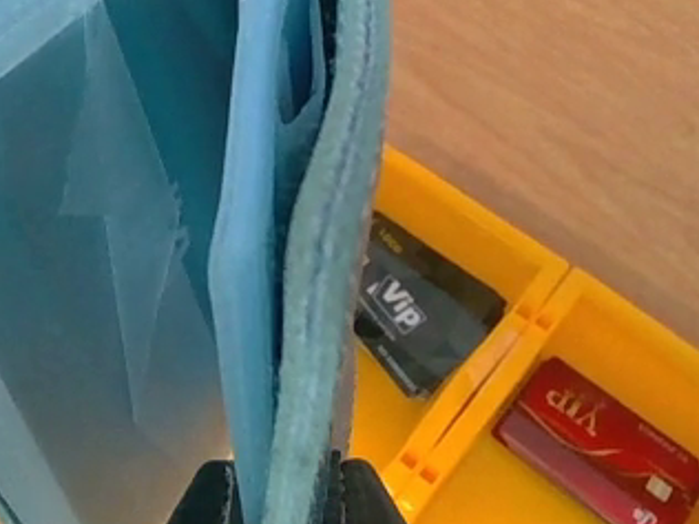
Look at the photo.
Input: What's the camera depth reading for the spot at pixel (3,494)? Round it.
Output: About 4 in.
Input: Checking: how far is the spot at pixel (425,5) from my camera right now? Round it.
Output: About 23 in.
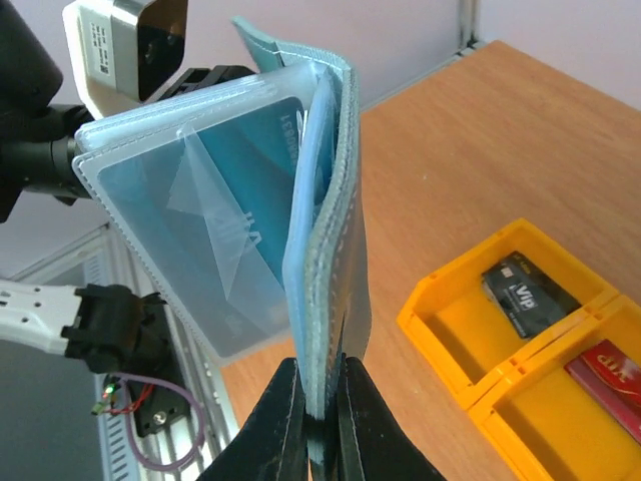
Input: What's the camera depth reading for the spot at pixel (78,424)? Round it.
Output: About 20 in.
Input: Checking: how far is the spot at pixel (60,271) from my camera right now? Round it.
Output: About 27 in.
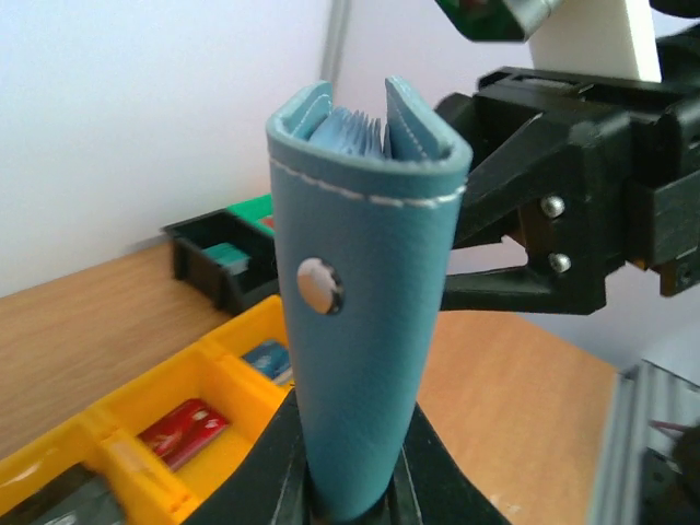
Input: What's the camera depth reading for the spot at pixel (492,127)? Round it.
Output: About 6 in.
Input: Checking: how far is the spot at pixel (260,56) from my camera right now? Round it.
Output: About 28 in.
